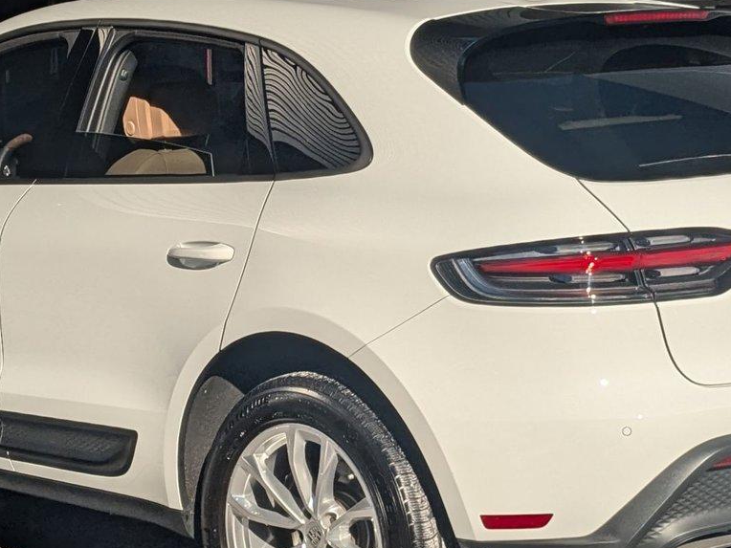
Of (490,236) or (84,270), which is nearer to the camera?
(490,236)

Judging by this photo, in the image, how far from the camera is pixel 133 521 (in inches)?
255

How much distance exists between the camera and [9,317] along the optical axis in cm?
536

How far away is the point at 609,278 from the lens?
163 inches

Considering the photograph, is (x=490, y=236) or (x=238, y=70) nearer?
(x=490, y=236)

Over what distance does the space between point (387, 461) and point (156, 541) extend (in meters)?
1.98

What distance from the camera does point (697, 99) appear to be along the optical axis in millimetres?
4751

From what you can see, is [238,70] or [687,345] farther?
[238,70]

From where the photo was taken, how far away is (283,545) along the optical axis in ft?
15.6

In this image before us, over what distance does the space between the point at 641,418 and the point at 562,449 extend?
18 cm

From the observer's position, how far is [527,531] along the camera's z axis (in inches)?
167

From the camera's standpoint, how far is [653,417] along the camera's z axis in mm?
4132

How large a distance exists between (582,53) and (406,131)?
0.54 m

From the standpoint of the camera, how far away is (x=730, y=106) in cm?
478

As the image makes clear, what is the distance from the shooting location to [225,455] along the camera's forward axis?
15.5ft

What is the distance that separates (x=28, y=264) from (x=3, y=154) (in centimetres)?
49

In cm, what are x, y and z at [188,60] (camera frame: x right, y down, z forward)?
(-49, -59, 525)

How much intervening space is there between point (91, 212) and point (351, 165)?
89 cm

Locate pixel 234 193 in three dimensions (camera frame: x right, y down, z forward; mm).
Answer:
(-333, -205, 4850)

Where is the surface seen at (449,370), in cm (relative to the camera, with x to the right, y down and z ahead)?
(19, 22, 424)

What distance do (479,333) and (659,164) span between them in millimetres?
617
